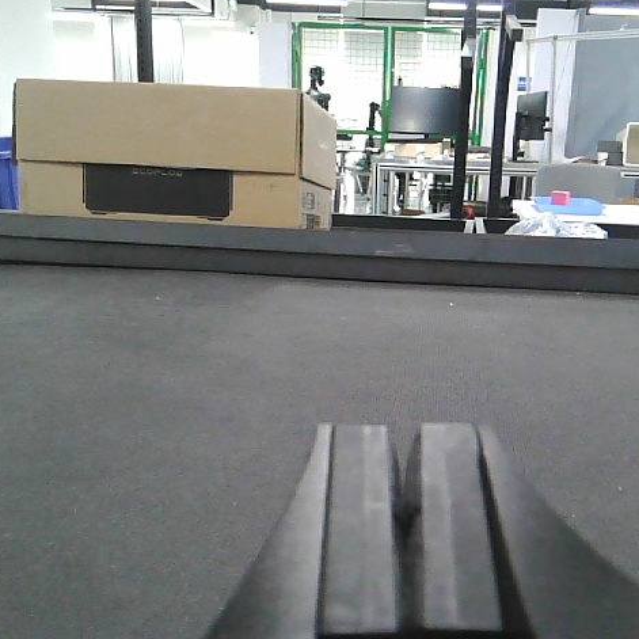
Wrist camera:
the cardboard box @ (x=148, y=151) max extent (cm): 50.6
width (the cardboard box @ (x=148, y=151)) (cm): 20.8
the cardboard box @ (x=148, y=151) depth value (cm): 107.1
